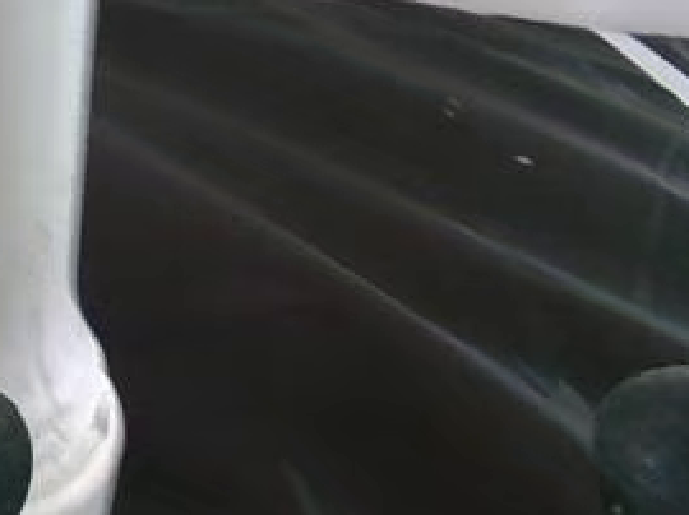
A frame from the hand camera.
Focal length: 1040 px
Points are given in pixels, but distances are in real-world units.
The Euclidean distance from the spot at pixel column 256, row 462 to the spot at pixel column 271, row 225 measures 0.106 metres.
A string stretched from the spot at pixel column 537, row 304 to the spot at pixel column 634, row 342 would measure 0.030 metres.
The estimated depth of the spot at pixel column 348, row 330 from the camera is 0.276 metres.
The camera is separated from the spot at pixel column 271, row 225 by 0.313 metres.
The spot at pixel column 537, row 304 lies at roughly 0.315 metres from the camera.
